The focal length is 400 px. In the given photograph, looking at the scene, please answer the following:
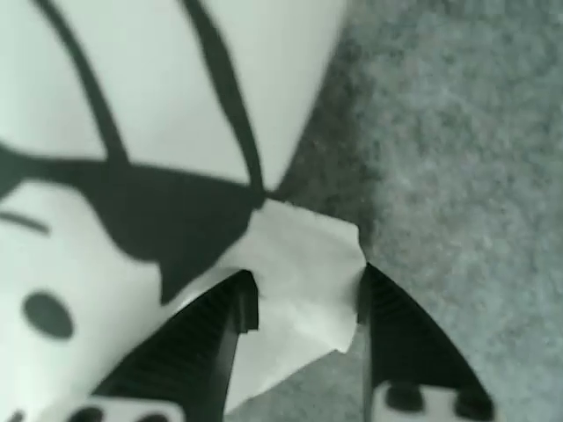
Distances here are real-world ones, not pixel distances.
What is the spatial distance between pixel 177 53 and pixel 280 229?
0.06m

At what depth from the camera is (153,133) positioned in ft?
0.36

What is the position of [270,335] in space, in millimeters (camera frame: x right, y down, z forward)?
(-3, 41, 133)

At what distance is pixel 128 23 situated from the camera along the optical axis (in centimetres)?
10.1

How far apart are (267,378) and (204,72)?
0.11m

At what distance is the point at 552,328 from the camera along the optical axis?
13.4 cm

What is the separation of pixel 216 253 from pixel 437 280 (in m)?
0.07

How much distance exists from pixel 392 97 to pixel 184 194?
64 mm

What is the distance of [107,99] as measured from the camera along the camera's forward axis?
0.351 ft

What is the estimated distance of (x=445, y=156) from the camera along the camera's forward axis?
0.378 feet

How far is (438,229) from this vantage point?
0.12 m

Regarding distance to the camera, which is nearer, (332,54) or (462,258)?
(332,54)

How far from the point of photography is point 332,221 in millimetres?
121

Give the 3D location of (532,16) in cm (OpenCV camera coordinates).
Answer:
(6.5, -5.0, 10.2)

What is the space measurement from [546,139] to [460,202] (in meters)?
0.03

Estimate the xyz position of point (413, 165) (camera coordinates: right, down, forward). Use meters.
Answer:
(0.039, -0.014, 0.116)

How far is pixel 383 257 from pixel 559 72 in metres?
0.07

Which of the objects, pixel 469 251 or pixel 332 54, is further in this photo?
pixel 469 251

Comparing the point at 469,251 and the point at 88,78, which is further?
the point at 469,251

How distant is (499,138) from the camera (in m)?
0.11

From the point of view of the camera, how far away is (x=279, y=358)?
0.460 ft
